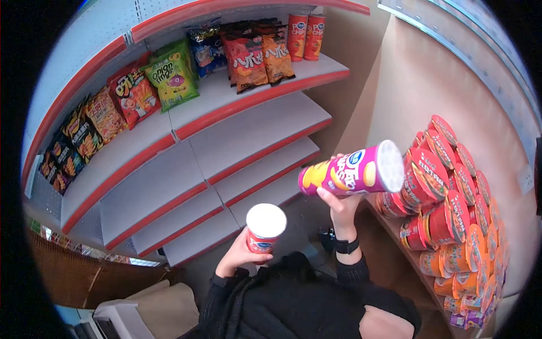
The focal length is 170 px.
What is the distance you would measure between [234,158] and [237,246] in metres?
0.419

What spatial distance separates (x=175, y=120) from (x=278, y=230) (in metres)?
0.401

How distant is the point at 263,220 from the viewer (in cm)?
30.1

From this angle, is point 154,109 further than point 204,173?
No

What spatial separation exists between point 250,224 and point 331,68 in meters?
0.593

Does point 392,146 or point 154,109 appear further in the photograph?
point 154,109

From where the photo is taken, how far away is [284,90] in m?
0.489

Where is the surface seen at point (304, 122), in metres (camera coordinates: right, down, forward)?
(0.098, -0.253, 0.772)

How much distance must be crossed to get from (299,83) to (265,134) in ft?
0.935

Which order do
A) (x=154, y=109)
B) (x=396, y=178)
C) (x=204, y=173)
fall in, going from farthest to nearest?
(x=204, y=173) → (x=154, y=109) → (x=396, y=178)

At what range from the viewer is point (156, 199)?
24.67 inches

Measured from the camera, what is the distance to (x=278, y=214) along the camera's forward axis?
0.314 m

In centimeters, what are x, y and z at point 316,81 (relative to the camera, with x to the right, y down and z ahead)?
(11.4, -32.6, 52.0)

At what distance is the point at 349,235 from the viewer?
32.6cm

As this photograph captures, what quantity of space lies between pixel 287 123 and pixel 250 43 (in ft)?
1.403

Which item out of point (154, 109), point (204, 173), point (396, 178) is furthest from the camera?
point (204, 173)

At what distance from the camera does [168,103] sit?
0.389 m

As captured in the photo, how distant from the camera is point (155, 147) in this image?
37.2 cm

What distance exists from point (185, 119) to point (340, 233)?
1.584 feet

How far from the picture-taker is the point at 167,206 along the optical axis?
2.007ft

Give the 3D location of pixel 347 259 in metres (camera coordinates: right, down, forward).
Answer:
(0.141, 0.183, 0.334)

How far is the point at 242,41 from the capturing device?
1.094 feet
